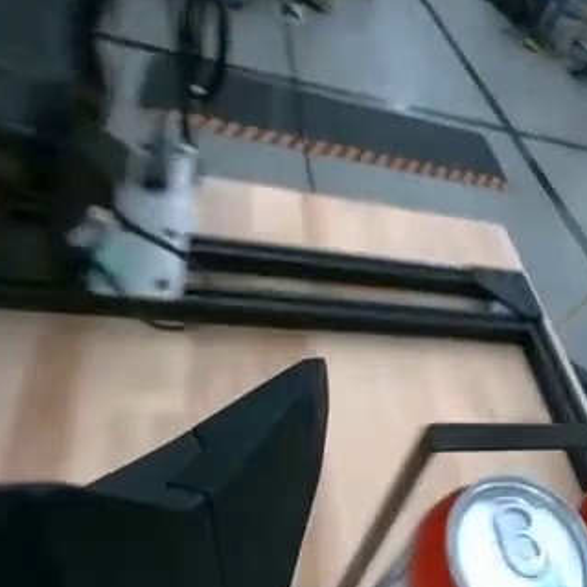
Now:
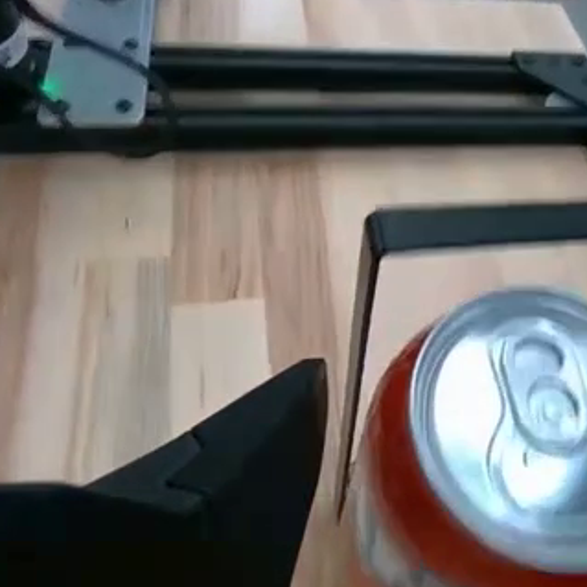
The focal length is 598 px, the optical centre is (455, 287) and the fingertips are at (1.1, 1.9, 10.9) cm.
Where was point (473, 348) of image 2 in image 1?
[481, 510]
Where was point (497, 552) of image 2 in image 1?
out of view
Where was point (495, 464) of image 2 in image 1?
[495, 583]
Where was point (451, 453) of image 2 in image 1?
[471, 574]
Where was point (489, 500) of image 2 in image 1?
out of view
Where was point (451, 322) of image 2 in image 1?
[469, 493]
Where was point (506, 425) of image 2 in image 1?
[500, 559]
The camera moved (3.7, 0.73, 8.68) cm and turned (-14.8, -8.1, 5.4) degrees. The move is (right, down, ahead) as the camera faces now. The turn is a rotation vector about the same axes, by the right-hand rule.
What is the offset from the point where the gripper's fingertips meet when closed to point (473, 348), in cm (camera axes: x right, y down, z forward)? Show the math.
Match in image 1: (481, 510)
Lens distortion: small
With the camera's turn undone = (481, 510) rotated by (14.8, 8.1, -5.4) degrees = (576, 341)
Disparity in x = 576 − 473 = 103 px
Pixels from centre = 576 − 455 = 121 px
Depth = (focal length × move right − pixels from centre × move ahead) ÷ disparity = (598 × 3.7 − 121 × 8.68) ÷ 103 = (2212.6 − 1050.28) ÷ 103 = 1162.32 ÷ 103 = 11.3 cm
Right of the camera = (x − centre x) × depth ÷ focal length = (473 − 455) × 11.3 ÷ 598 = 0.3 cm
Down from the camera = (y − centre y) × depth ÷ focal length = (348 − 287) × 11.3 ÷ 598 = 1.2 cm
From the fingertips = (right, down, depth) − fingertips = (0.3, 1.2, 11.3) − (1.1, 1.9, 10.9) = (-0.8, -0.7, 0.4) cm
Between the fingers? maybe
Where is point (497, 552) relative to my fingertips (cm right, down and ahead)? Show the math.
Match in image 1: out of view, so can't triangulate
Depth ≈ 9.3 cm
Right of the camera = (x − centre x) × depth ÷ focal length = (497 − 455) × 9.3 ÷ 598 = 0.7 cm
Down from the camera = (y − centre y) × depth ÷ focal length = (552 − 287) × 9.3 ÷ 598 = 4.1 cm
From the fingertips = (right, down, depth) − fingertips = (0.7, 4.1, 9.3) − (1.1, 1.9, 10.9) = (-0.4, 2.2, -1.6) cm
Between the fingers? maybe
